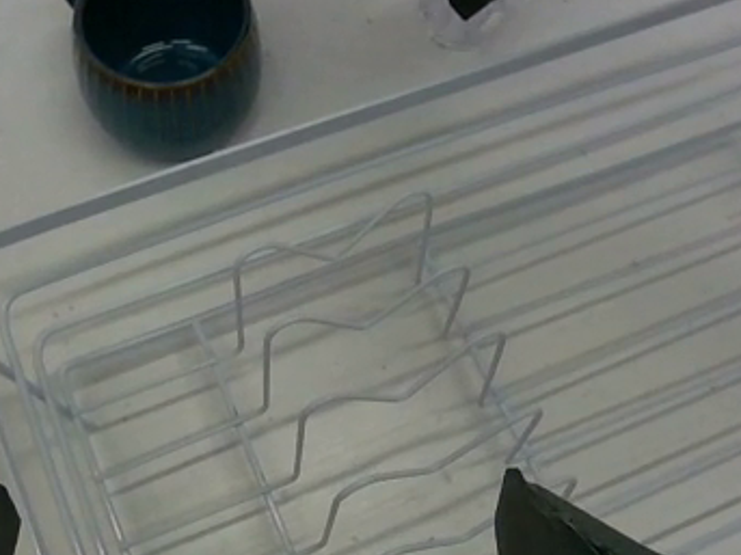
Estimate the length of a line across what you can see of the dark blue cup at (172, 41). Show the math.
Physical size ≈ 7.7 cm
Endpoints: (76, 62), (256, 23)
Size in pixels = √((256 − 76)² + (62 − 23)²) = 184 px
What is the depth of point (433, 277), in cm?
39.7
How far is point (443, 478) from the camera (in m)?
0.372
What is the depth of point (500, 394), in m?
0.384
